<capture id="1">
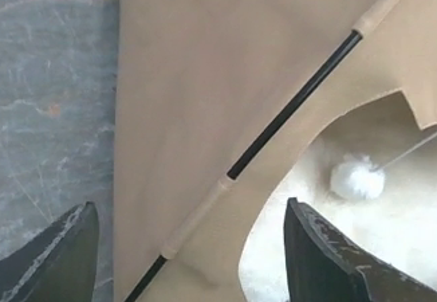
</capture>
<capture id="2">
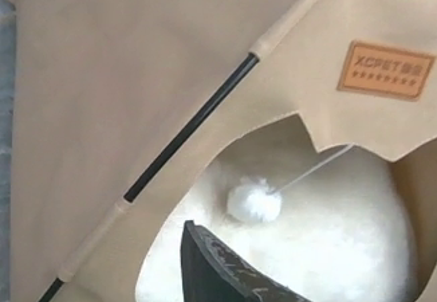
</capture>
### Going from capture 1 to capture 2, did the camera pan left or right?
right

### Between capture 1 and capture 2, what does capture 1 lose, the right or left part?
right

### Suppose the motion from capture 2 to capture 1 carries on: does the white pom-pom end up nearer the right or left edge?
right

